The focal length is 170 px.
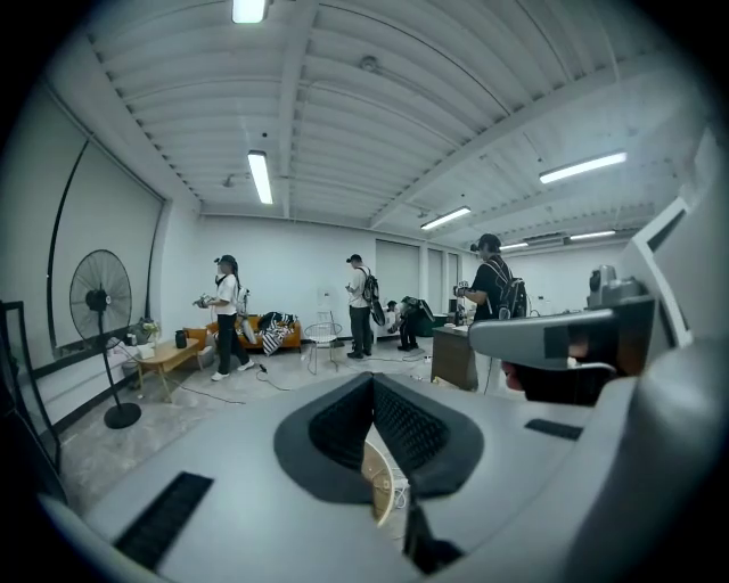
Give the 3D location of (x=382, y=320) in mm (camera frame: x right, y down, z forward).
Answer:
(243, 478, 2741)

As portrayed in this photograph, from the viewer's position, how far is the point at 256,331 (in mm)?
2685

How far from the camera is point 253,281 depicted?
306.0 cm

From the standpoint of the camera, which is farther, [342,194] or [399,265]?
[399,265]

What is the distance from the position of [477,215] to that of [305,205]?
12.091ft

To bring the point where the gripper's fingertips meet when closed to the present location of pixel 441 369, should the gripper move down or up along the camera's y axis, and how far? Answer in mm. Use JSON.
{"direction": "down", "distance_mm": 803}

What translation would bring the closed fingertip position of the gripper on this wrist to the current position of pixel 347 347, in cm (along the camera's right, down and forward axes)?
(-39.4, 109.7, 324.7)

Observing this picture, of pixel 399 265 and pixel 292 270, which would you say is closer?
pixel 292 270

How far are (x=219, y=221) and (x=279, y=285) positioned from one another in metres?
1.876

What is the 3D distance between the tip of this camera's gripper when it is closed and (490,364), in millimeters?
1539

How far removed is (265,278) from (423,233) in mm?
4116

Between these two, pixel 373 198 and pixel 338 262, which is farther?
pixel 338 262

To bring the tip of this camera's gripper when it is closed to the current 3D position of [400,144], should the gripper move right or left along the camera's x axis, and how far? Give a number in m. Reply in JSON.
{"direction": "right", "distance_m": 0.378}

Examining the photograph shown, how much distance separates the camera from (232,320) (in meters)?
1.799

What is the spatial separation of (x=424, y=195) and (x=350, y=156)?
4.938 ft

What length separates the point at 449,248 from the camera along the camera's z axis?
17.639 feet

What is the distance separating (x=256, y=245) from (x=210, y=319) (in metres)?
1.741

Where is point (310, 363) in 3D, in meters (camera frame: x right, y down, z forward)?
(-0.875, 1.126, 2.465)

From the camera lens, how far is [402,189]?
2.609 m

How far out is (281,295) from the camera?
330.6cm

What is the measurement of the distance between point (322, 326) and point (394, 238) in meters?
2.925

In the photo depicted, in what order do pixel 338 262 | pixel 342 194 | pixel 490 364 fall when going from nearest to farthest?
pixel 490 364, pixel 342 194, pixel 338 262

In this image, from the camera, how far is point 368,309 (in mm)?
2783

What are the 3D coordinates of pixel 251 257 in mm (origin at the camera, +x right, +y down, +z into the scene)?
(-2325, -667, 3039)

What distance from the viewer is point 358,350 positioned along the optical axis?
9.194 ft

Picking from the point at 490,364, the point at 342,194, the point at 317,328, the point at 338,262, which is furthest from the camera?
the point at 338,262

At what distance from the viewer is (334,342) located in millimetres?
3585
